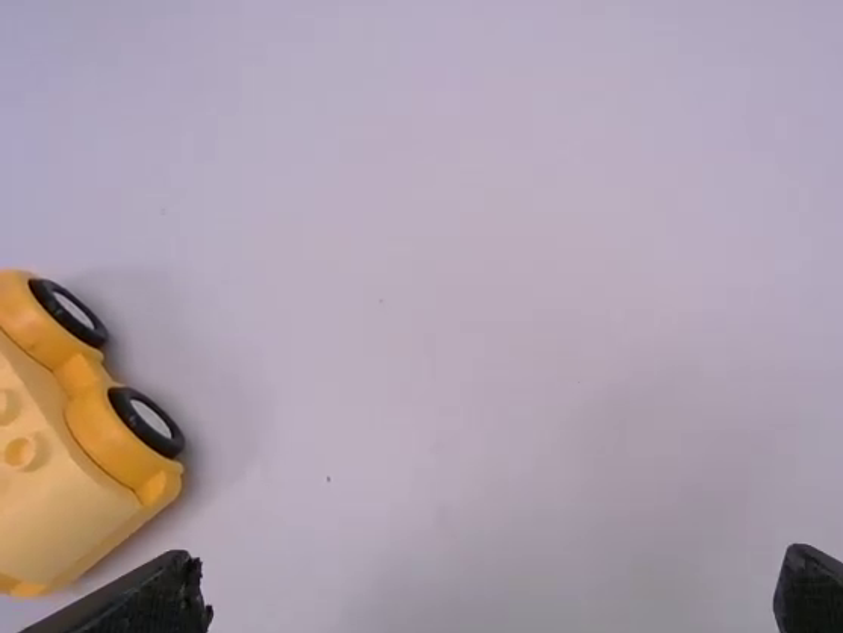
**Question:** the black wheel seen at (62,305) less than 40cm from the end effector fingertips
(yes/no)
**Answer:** yes

